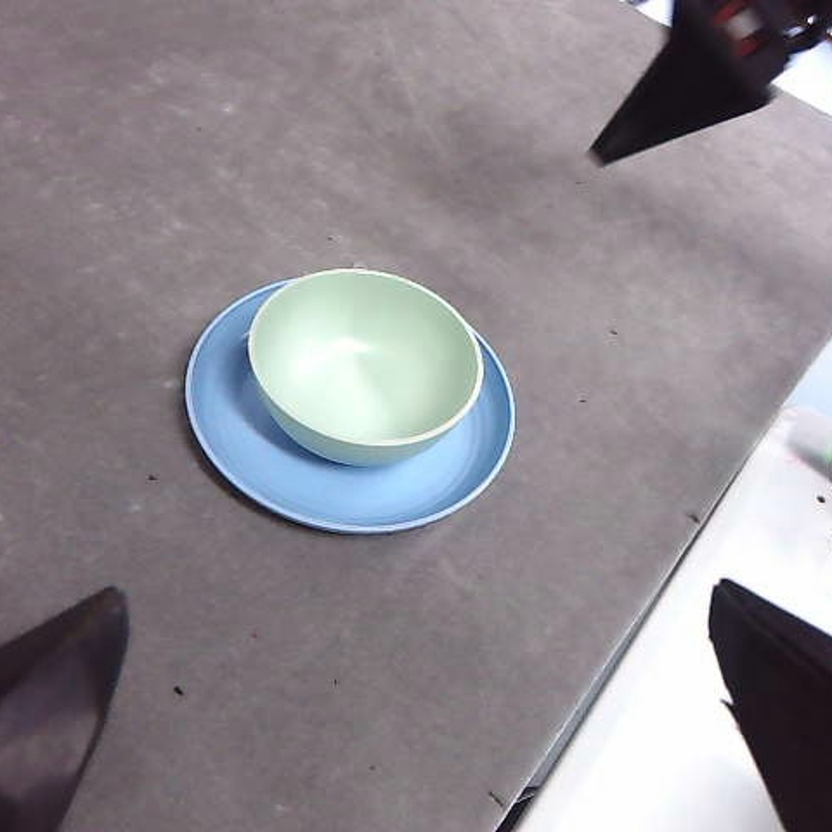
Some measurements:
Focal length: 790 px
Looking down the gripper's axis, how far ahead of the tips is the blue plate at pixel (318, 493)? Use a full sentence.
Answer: The approach-axis offset between the TCP and the blue plate at pixel (318, 493) is 30.4 centimetres.
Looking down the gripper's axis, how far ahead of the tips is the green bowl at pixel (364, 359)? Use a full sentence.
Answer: The approach-axis offset between the TCP and the green bowl at pixel (364, 359) is 39.7 centimetres.
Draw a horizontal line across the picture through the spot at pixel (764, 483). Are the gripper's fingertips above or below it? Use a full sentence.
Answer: In the picture, the gripper's fingertips are below the spot at pixel (764, 483).
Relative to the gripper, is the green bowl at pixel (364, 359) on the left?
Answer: yep
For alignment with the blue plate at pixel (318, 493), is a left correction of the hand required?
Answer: yep
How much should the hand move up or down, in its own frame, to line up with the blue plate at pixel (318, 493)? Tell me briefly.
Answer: It's 12.9 centimetres down in the gripper's frame.
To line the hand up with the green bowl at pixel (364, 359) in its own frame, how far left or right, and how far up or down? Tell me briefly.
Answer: Go 3.9 centimetres left and 7.6 centimetres down.
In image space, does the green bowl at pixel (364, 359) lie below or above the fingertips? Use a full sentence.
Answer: In the image, the green bowl at pixel (364, 359) is above the fingertips.
